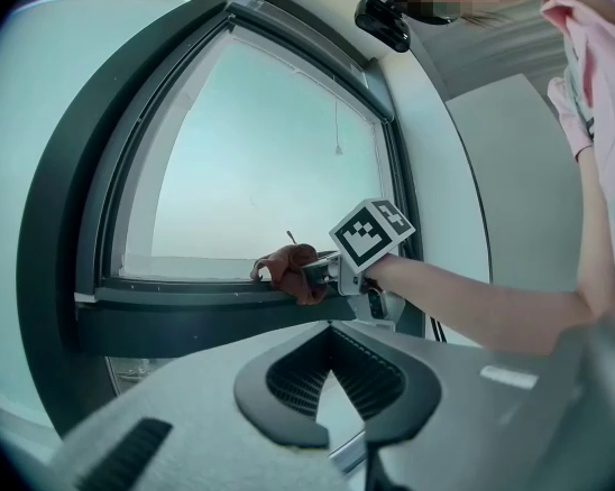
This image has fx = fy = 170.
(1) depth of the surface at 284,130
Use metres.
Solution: 0.411 metres.
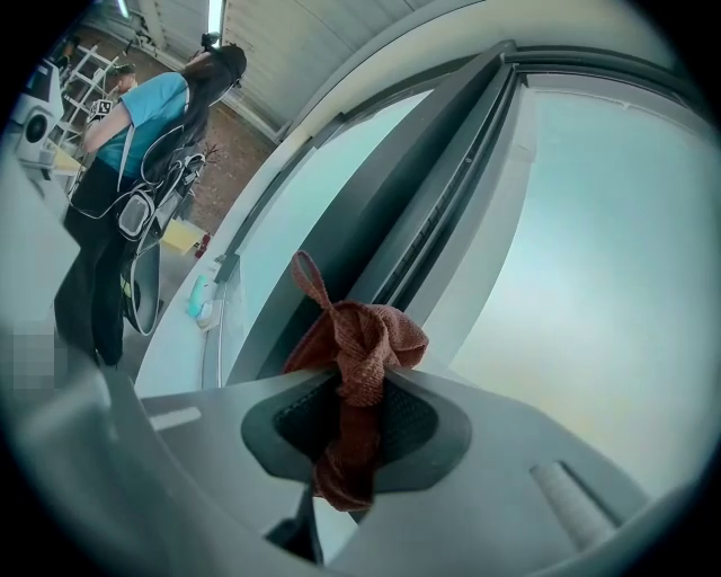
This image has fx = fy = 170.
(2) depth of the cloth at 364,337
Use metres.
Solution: 0.095 metres.
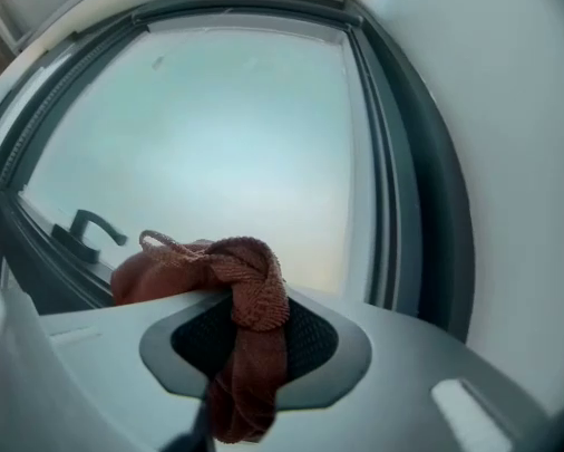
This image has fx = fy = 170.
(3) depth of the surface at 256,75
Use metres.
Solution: 0.274 metres.
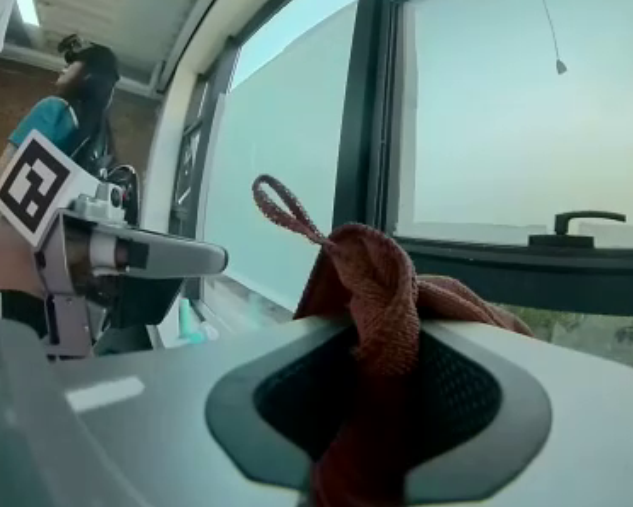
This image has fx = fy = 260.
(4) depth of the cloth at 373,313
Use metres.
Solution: 0.085 metres.
